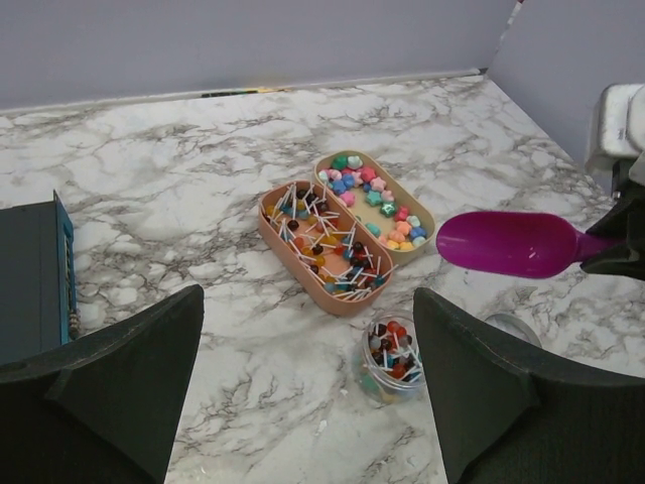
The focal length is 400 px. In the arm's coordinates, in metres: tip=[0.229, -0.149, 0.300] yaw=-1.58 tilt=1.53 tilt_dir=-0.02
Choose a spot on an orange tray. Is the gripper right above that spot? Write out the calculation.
Orange tray: at (284, 255)
Where the gripper would land: (264, 450)
Error right in the picture ~ 0.004 m
Error up in the picture ~ 0.212 m
Picture right, in the arm's axes = (cos(yaw), sin(yaw)) = (cos(-1.58), sin(-1.58)) = (-0.009, -1.000)
Picture up, in the arm's axes = (-sin(yaw), cos(yaw)) = (1.000, -0.009)
Move = error right * picture right + error up * picture up = 0.004 * (-0.009, -1.000) + 0.212 * (1.000, -0.009) = (0.212, -0.006) m
Goal = tip + move = (0.229, -0.149) + (0.212, -0.006) = (0.441, -0.155) m
Distance to move = sqrt(0.212**2 + (-0.006)**2) = 0.212 m
Lined up (within 0.02 m)? 0.212 >= 0.02, so no
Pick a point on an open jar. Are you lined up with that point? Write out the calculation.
Open jar: at (392, 357)
Where the gripper would land: (264, 450)
Error right in the picture ~ 0.123 m
Error up in the picture ~ 0.084 m
Picture right, in the arm's axes = (cos(yaw), sin(yaw)) = (cos(-1.58), sin(-1.58)) = (-0.009, -1.000)
Picture up, in the arm's axes = (-sin(yaw), cos(yaw)) = (1.000, -0.009)
Move = error right * picture right + error up * picture up = 0.123 * (-0.009, -1.000) + 0.084 * (1.000, -0.009) = (0.083, -0.124) m
Goal = tip + move = (0.229, -0.149) + (0.083, -0.124) = (0.312, -0.273) m
Distance to move = sqrt(0.083**2 + (-0.124)**2) = 0.149 m
Lined up (within 0.02 m)? 0.149 >= 0.02, so no
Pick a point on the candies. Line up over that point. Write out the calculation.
Candies: at (375, 197)
Where the gripper would land: (264, 450)
Error right in the picture ~ 0.129 m
Error up in the picture ~ 0.333 m
Picture right, in the arm's axes = (cos(yaw), sin(yaw)) = (cos(-1.58), sin(-1.58)) = (-0.009, -1.000)
Picture up, in the arm's axes = (-sin(yaw), cos(yaw)) = (1.000, -0.009)
Move = error right * picture right + error up * picture up = 0.129 * (-0.009, -1.000) + 0.333 * (1.000, -0.009) = (0.332, -0.132) m
Goal = tip + move = (0.229, -0.149) + (0.332, -0.132) = (0.561, -0.281) m
Distance to move = sqrt(0.332**2 + (-0.132)**2) = 0.357 m
Lined up before the move (within 0.02 m)? 0.357 >= 0.02, so no
